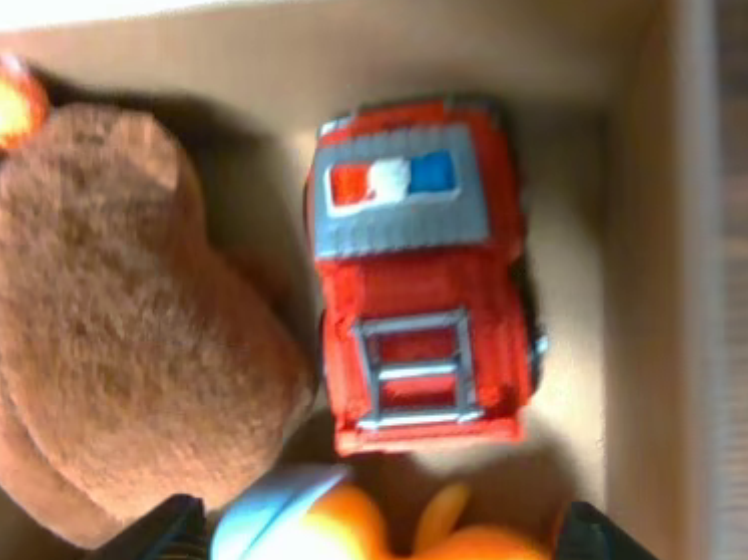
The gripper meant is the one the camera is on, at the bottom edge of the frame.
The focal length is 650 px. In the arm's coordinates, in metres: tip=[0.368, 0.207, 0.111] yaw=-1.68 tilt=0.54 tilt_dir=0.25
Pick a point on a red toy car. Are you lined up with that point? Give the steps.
Red toy car: at (416, 225)
Spot straight below the gripper: (448, 447)
Gap right in the picture ≈ -0.002 m
Gap up in the picture ≈ 0.060 m
Picture right, in the arm's axes = (cos(yaw), sin(yaw)) = (cos(-1.68), sin(-1.68)) = (-0.109, -0.994)
Picture up, in the arm's axes = (-sin(yaw), cos(yaw)) = (0.994, -0.109)
Move = gap right · picture right + gap up · picture up = -0.002 · (-0.109, -0.994) + 0.060 · (0.994, -0.109) = (0.060, -0.005) m
Goal = tip + move = (0.368, 0.207) + (0.060, -0.005) = (0.428, 0.202) m
Distance to move = √(0.060² + (-0.005)²) = 0.060 m
Lined up (within 0.02 m)? 0.060 ≥ 0.02, so no
